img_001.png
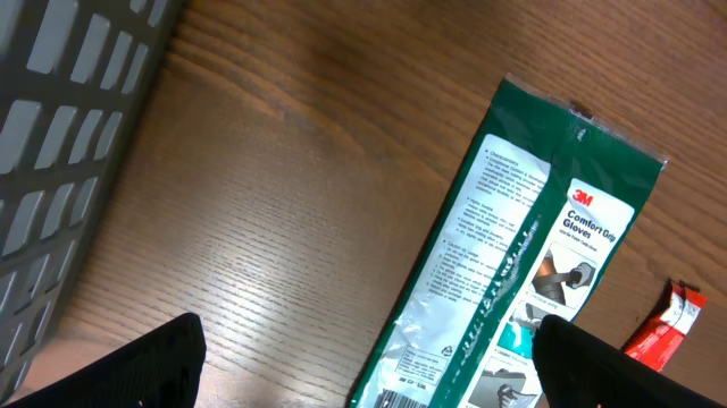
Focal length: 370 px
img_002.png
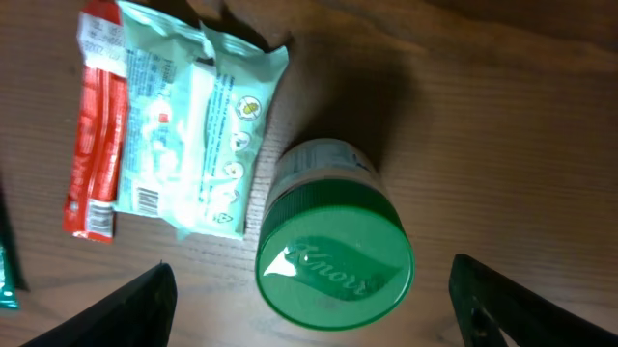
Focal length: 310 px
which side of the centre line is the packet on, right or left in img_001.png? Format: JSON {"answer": "right"}
